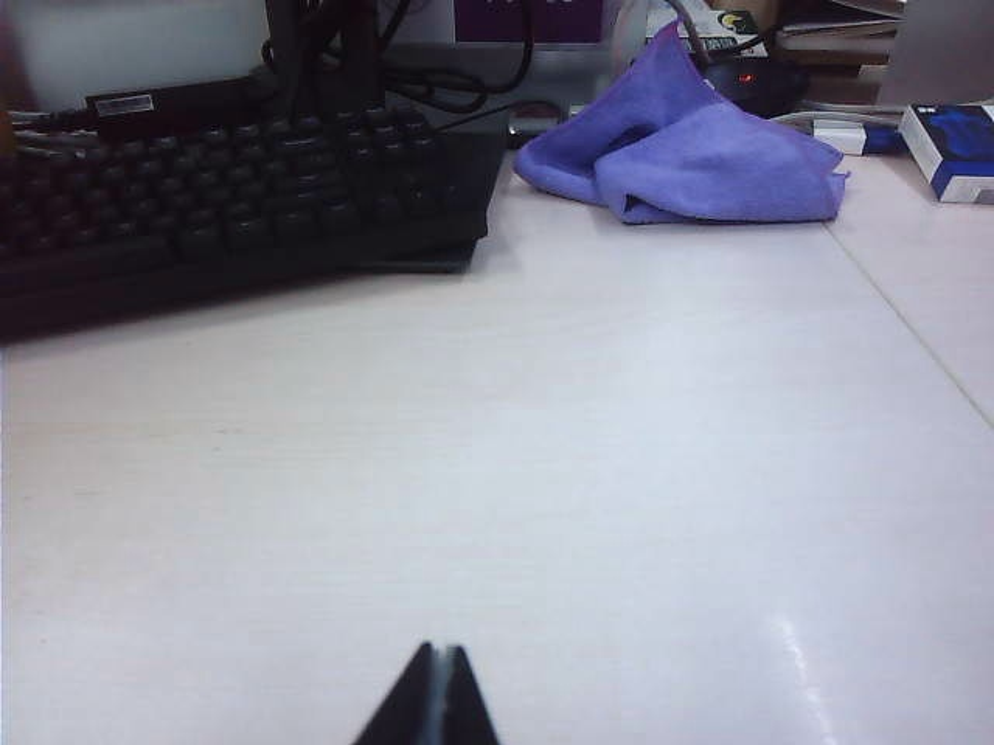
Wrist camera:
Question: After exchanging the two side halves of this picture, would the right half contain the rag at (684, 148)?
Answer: no

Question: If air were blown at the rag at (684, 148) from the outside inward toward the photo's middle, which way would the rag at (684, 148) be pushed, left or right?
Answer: left

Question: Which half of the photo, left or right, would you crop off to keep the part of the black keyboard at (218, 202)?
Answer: right

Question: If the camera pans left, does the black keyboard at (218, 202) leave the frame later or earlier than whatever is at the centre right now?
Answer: later

